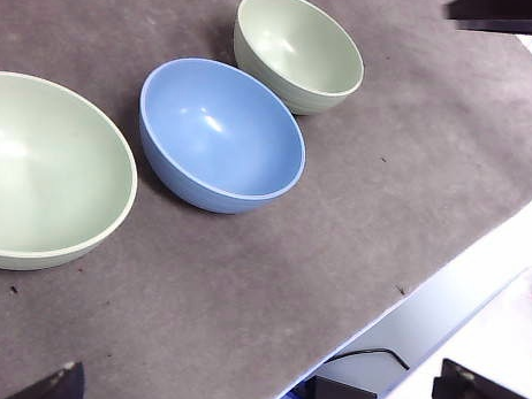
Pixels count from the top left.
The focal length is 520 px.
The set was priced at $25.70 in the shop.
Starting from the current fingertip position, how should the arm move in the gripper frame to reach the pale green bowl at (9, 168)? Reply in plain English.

Roughly 17.3 cm left, 1.3 cm up and 24.8 cm forward.

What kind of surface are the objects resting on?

A brownish-grey, cloth-like surface

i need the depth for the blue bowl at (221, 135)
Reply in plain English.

Approximately 46.7 cm.

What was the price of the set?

$25.70

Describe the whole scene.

Three empty bowls, two pale green and one blue, sit on a brownish-grey surface. A white area and a thin black cable are visible at the lower right, and dark parts poke in at the edges of the view.

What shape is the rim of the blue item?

Its rim is round.

